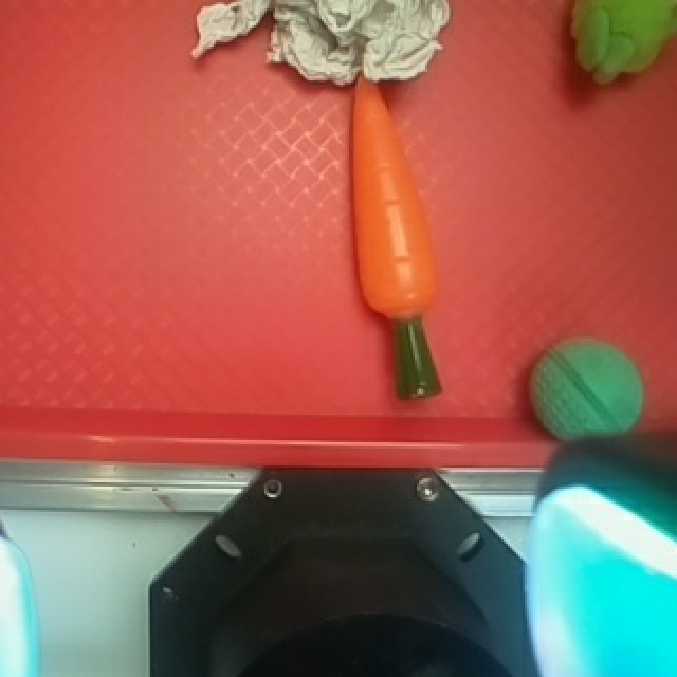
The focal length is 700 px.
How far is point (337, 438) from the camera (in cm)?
27.2
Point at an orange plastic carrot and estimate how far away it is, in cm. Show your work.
Pixel: (392, 223)
Edges: (372, 84), (412, 399)
Apparent span = √((412 - 372)² + (399 - 84)²) = 318 px
Physical span ≈ 12.5 cm
Depth = focal length × physical span / apparent span = 700 × 12.5 / 318 = 27.5 cm
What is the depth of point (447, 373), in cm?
28.6
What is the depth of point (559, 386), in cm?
25.5
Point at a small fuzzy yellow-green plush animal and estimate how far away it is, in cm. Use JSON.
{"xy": [633, 5], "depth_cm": 26.4}
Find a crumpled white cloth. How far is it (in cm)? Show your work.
Pixel: (333, 17)
Edges: (197, 34), (448, 11)
Apparent span = √((448 - 197)² + (34 - 11)²) = 252 px
Physical span ≈ 10.2 cm
Depth = focal length × physical span / apparent span = 700 × 10.2 / 252 = 28.3 cm
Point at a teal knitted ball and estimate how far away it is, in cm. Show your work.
Pixel: (584, 386)
Edges: (529, 396), (642, 379)
Apparent span = √((642 - 529)² + (396 - 379)²) = 114 px
Physical span ≈ 4.1 cm
Depth = focal length × physical span / apparent span = 700 × 4.1 / 114 = 25.2 cm
